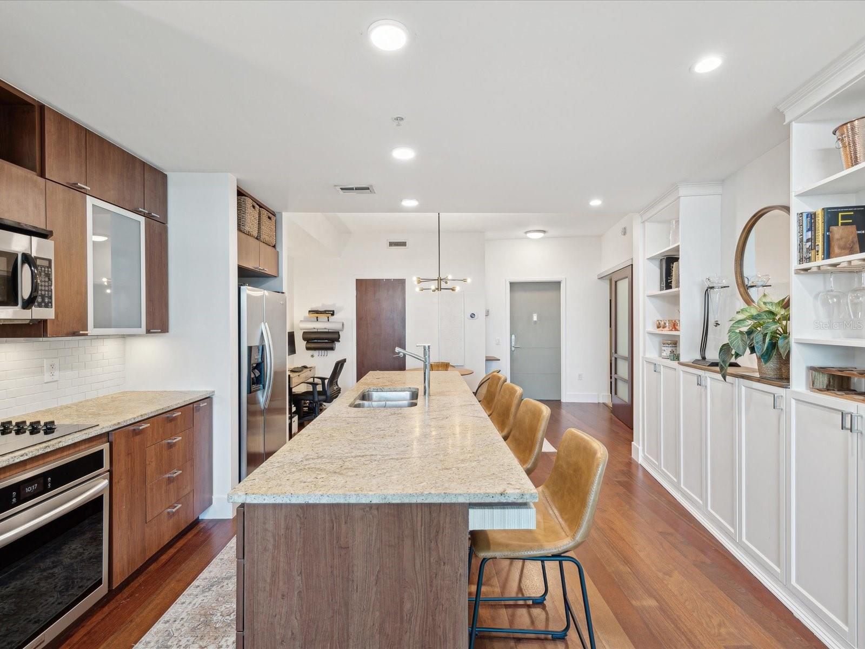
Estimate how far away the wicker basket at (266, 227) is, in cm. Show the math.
Edges: (268, 211), (266, 244)
Physical span: about 29.8 cm
Apparent span = sqrt((268 - 266)^2 + (244 - 211)^2) = 33 px
Focal length: about 460 px
Distance from the camera = focal length * physical span / apparent span = 460 * 29.8 / 33 = 415.4 cm
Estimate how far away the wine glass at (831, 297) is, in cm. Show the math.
Edges: (829, 274), (829, 327)
Physical span: about 24.7 cm
Apparent span = 327 - 274 = 53 px
Distance from the camera = focal length * physical span / apparent span = 460 * 24.7 / 53 = 214.4 cm
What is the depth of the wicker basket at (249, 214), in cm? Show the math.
Edges: (248, 197), (248, 235)
Physical span: about 29.9 cm
Apparent span = 235 - 197 = 38 px
Distance from the camera = focal length * physical span / apparent span = 460 * 29.9 / 38 = 361.9 cm
